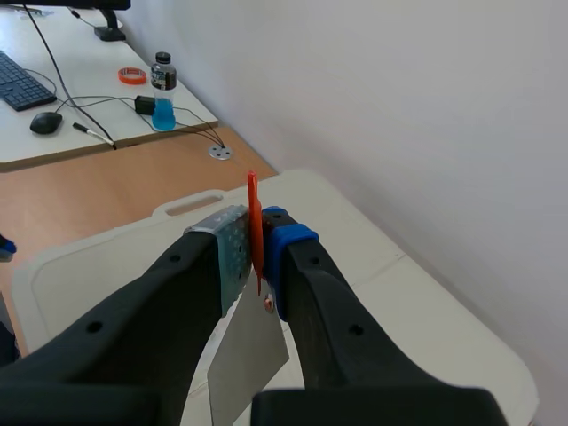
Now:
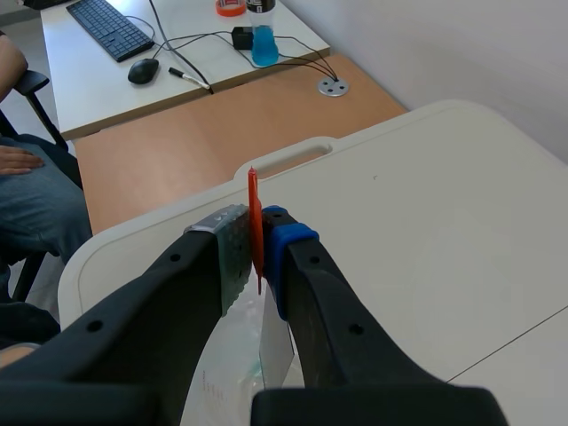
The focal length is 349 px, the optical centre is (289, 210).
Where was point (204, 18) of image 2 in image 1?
[106, 82]
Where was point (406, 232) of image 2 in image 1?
hidden
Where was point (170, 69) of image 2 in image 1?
[75, 124]
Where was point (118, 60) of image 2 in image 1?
[17, 110]
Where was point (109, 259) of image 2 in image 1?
[58, 270]
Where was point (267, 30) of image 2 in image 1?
[167, 102]
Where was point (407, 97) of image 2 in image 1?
[276, 164]
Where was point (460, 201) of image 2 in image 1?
hidden
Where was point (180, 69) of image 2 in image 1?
[84, 125]
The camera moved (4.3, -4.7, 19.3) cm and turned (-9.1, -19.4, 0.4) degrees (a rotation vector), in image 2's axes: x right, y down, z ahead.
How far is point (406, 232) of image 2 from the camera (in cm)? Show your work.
Match in image 1: hidden, so can't triangulate
Depth ≈ 35.0 cm
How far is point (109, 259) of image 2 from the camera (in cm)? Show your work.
Match in image 1: (58, 270)
Lens distortion: small
With the camera's turn undone = (58, 270) rotated by (9.1, 19.4, -0.4) degrees = (203, 210)
Parallax in x = 203 − 109 = 94 px
Pixels from centre = 203 − 289 = -86 px
Depth = (focal length × move right − pixels from centre × move ahead) / parallax = (349 × 4.3 − (-86) × 19.3) / 94 = (1500.7 − (-1659.8)) / 94 = 3160.5 / 94 = 33.6 cm
